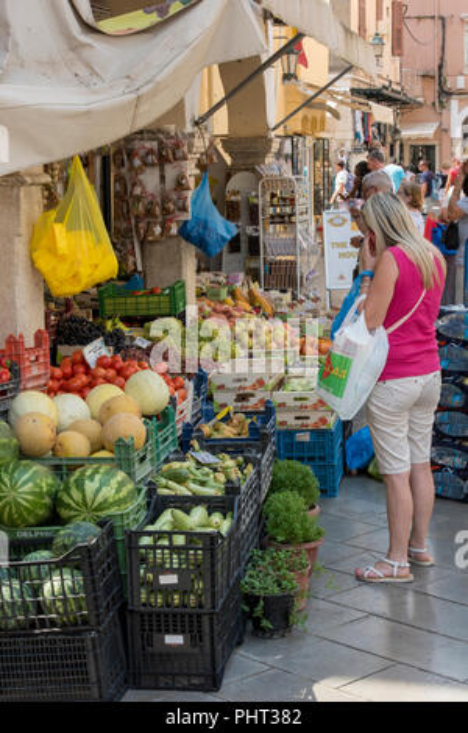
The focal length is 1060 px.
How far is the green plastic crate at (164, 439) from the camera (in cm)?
582.4
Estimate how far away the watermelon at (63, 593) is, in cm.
415.2
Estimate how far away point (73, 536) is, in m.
4.344
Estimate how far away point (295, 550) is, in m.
5.500
